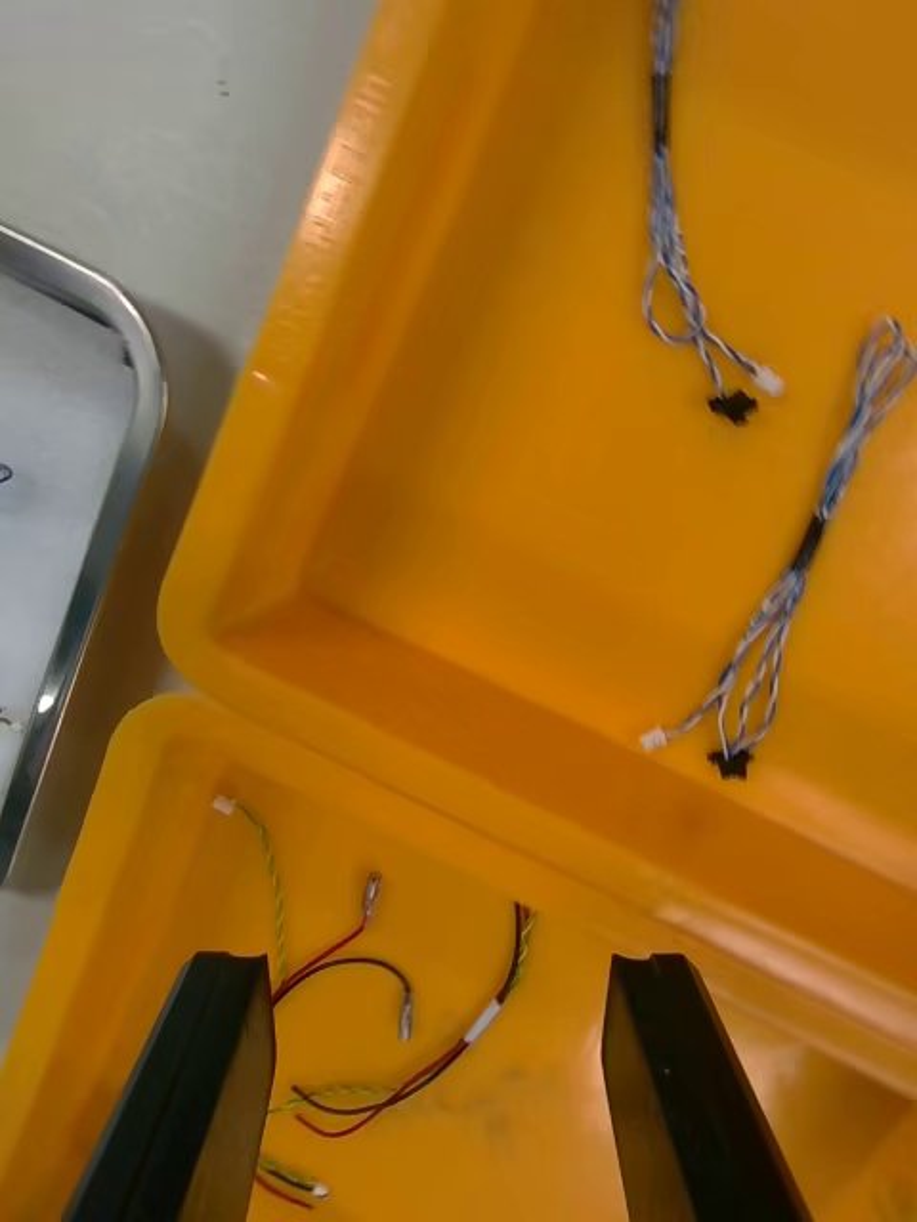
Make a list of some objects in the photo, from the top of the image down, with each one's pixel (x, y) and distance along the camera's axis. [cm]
1. blue white cable bundle: [667, 239], 22.7 cm
2. silver metal tray: [44, 270], 22.9 cm
3. blue white cable bundle: [887, 363], 22.8 cm
4. yellow plastic bin: [461, 529], 26.2 cm
5. yellow plastic bin: [157, 875], 29.2 cm

